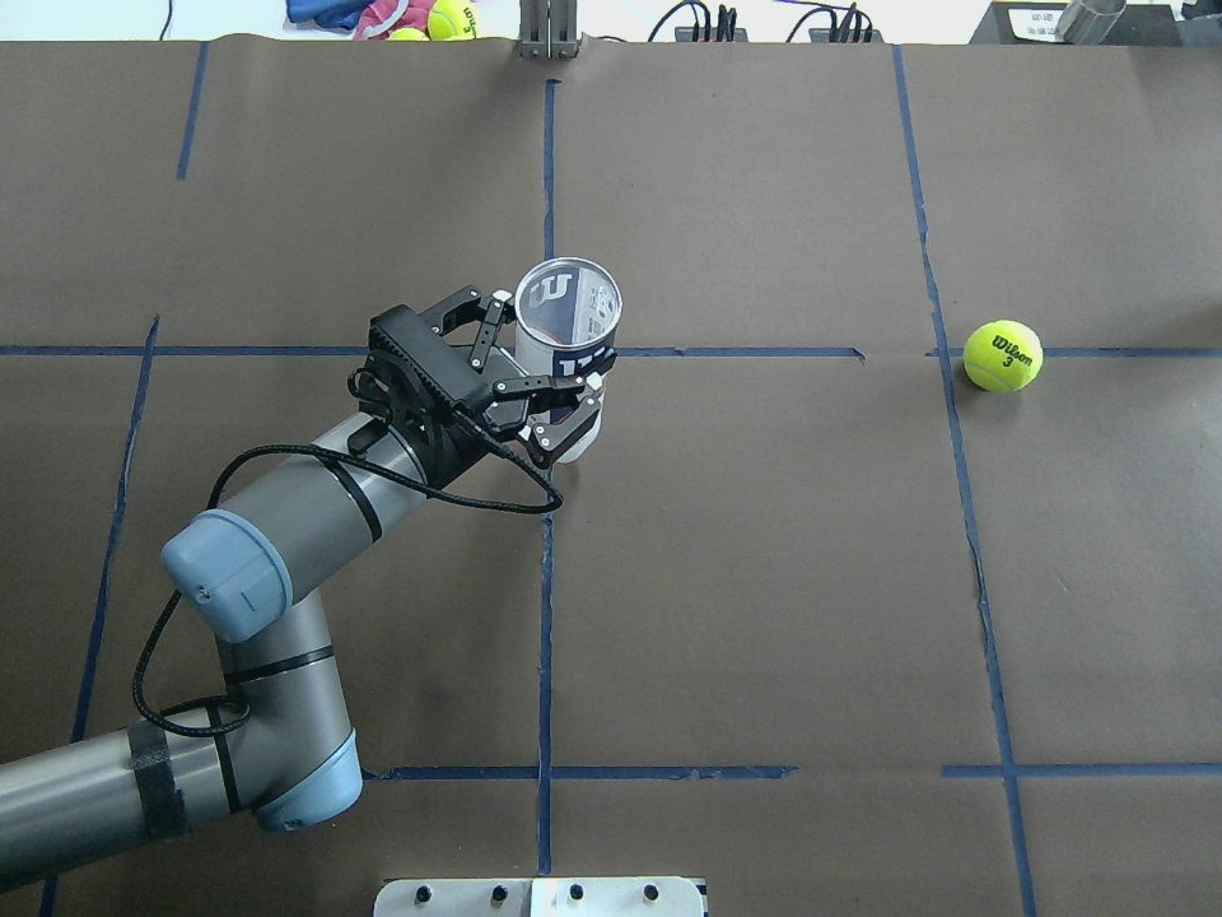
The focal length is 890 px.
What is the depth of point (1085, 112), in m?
1.01
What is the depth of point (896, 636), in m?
0.80
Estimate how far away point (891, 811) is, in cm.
74.8
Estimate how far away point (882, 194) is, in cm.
96.9
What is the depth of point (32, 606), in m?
0.80
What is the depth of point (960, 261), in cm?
93.6
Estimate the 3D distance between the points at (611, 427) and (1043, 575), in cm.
42.1
